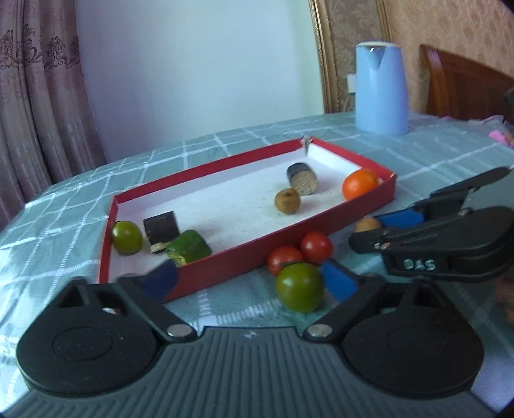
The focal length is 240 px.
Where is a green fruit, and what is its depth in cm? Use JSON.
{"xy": [298, 285], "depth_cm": 14.4}
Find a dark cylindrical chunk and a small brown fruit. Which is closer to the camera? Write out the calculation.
Dark cylindrical chunk: at (302, 179), depth ≈ 27.9 cm
Small brown fruit: at (286, 199), depth ≈ 24.9 cm
Compare the depths: 24.9 < 27.9
Closer: small brown fruit
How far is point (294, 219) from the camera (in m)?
0.252
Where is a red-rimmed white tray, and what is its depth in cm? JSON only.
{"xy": [225, 198], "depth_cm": 31.0}
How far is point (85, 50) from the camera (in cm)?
88.0
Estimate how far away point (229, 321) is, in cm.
15.4
